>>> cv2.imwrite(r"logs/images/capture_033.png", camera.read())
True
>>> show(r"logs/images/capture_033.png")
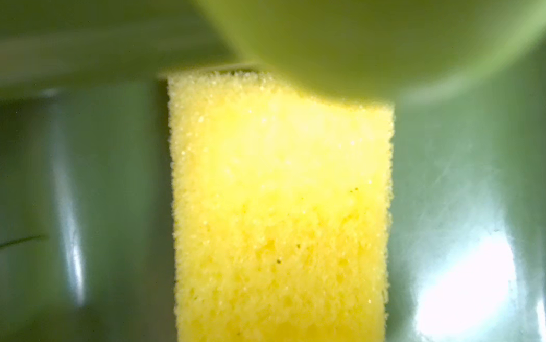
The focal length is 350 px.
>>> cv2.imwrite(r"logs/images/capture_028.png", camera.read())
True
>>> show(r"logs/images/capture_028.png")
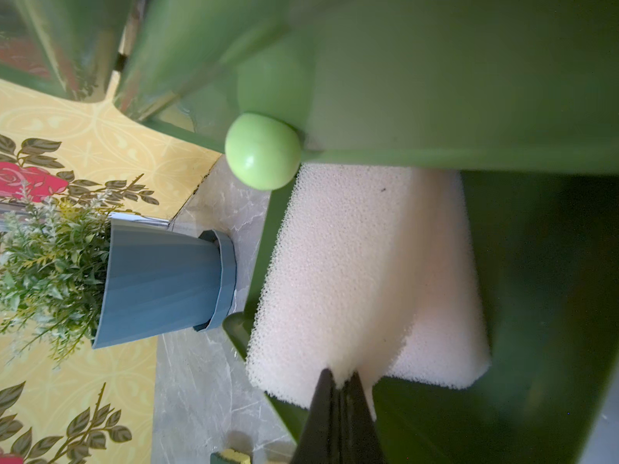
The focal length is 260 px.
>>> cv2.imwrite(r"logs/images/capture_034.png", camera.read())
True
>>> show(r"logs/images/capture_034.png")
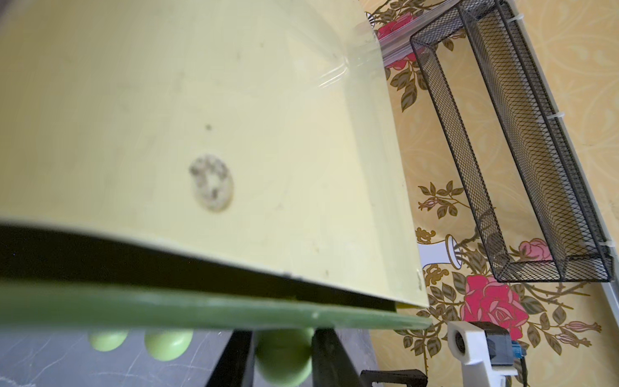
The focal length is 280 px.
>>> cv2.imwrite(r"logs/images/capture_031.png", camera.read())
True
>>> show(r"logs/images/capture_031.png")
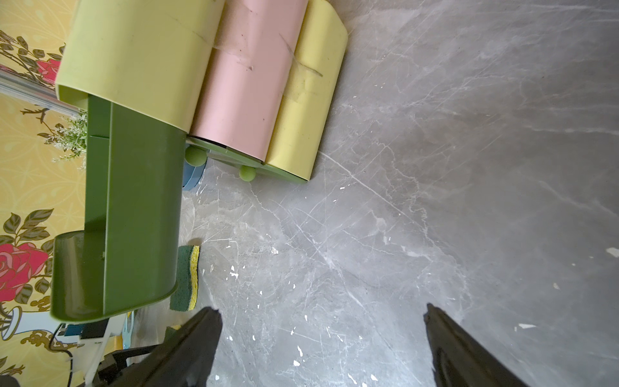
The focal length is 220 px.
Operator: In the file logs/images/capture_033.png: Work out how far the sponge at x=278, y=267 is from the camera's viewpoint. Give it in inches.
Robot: 4.0
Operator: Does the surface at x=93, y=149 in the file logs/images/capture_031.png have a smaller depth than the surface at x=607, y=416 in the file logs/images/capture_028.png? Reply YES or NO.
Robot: NO
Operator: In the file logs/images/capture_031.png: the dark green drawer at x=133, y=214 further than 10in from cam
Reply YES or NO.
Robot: NO
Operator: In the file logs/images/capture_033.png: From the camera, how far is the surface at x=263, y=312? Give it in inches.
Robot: 4.0
